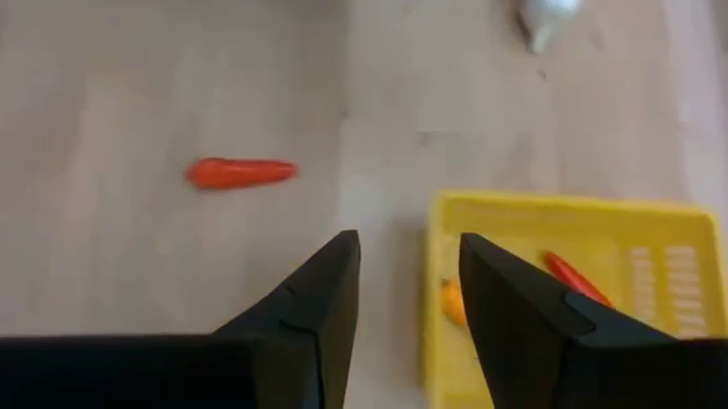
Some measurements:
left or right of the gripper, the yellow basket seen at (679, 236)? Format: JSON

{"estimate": "right"}

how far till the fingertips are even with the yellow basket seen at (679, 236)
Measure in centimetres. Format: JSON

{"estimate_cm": 9.9}

